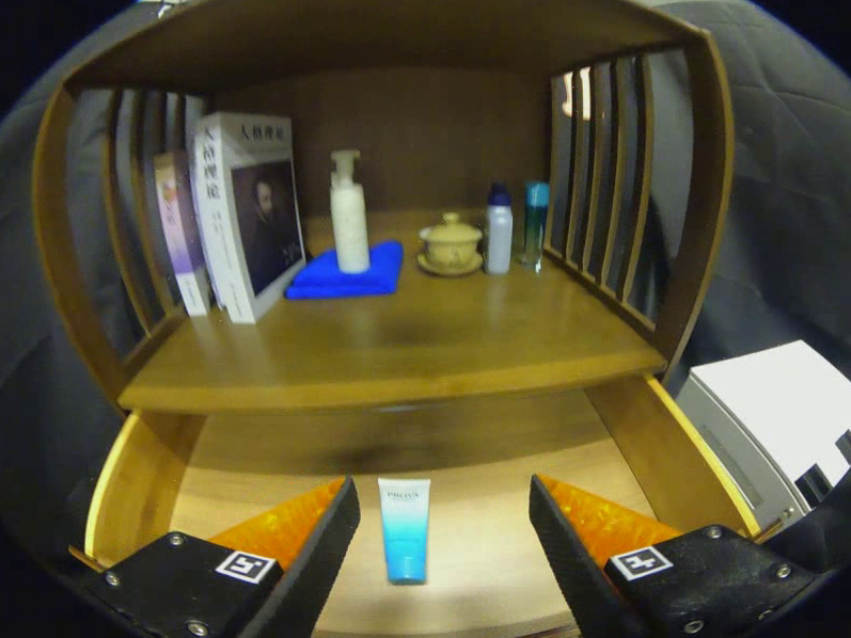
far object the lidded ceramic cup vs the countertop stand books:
lidded ceramic cup
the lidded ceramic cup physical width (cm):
7.1
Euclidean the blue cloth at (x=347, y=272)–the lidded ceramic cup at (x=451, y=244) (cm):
13.5
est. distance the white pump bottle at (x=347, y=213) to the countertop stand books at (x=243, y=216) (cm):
13.2
